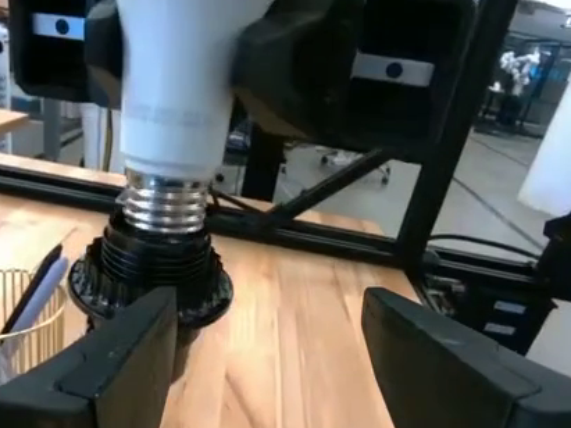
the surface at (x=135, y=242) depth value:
15.3 cm
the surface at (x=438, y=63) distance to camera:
19.0 cm
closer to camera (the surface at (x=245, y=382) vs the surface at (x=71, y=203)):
the surface at (x=245, y=382)
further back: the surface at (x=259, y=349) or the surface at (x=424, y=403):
the surface at (x=259, y=349)
